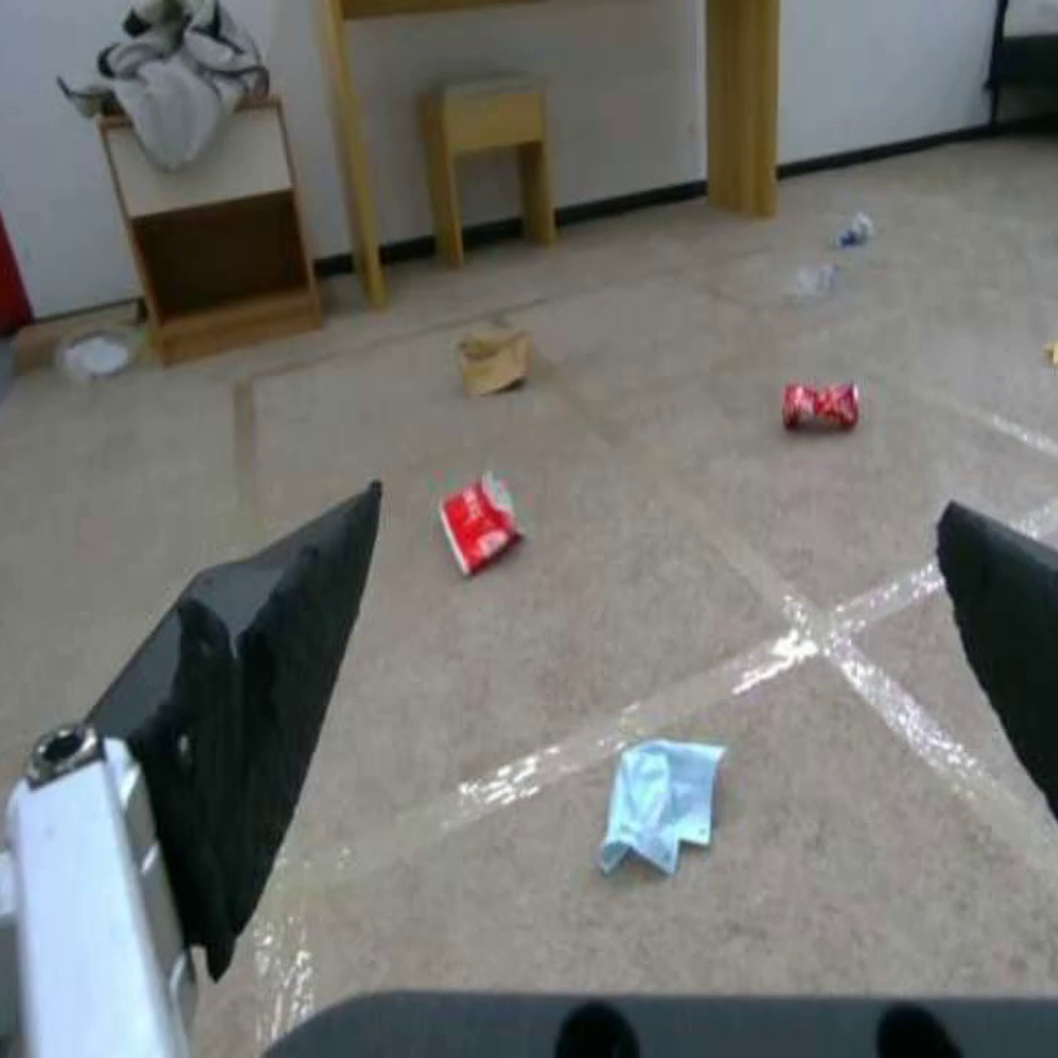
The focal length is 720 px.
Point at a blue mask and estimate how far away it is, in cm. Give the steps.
Position in the image: (659, 804)
Opposite edges: (608, 801), (713, 817)
Apparent size = sqrt((713 - 608)**2 + (817 - 801)**2) = 106 px
True size ~ 9.6 cm
Distance = focal length * true size / apparent size = 720 * 9.6 / 106 = 65.2 cm
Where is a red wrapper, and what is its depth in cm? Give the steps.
Position in the image: (481, 526)
Opposite edges: (448, 538), (514, 510)
Apparent size = sqrt((514 - 448)**2 + (538 - 510)**2) = 72 px
True size ~ 10.1 cm
Distance = focal length * true size / apparent size = 720 * 10.1 / 72 = 101.0 cm
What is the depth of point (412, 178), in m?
2.39
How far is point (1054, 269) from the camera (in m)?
1.81
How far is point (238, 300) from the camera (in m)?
1.86
